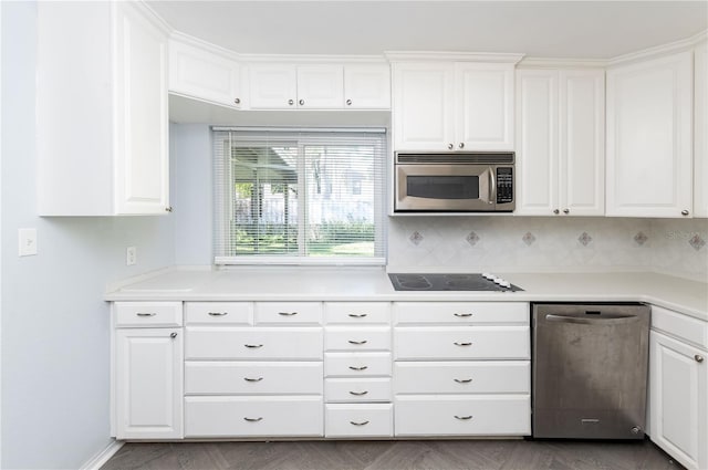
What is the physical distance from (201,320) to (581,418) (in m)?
2.19

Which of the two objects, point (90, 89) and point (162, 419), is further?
point (162, 419)

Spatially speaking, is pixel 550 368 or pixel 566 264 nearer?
pixel 550 368

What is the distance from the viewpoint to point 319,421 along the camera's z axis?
2.09 m

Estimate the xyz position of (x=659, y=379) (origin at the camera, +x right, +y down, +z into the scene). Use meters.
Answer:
(1.62, 0.77, 1.98)

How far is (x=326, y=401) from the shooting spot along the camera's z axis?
2.10m

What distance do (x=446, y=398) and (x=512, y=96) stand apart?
6.15ft

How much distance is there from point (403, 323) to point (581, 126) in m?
1.71

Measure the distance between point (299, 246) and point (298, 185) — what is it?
1.55ft

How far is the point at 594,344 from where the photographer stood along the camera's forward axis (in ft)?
6.76

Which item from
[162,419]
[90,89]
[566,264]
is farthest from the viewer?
[566,264]

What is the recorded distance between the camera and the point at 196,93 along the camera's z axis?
218 cm

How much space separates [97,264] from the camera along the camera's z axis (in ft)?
6.59

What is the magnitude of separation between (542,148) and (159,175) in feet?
7.56

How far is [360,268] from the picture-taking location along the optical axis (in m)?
2.89

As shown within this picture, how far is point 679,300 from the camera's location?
1.94m

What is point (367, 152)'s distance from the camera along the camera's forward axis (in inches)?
114

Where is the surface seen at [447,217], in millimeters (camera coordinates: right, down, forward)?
(695, -132, 2773)

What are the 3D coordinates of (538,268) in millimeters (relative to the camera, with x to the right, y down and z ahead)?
(1372, 247, 2779)

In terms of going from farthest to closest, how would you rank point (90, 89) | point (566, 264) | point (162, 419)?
1. point (566, 264)
2. point (162, 419)
3. point (90, 89)

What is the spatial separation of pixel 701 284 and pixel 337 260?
237 centimetres

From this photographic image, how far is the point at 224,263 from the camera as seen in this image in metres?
2.87
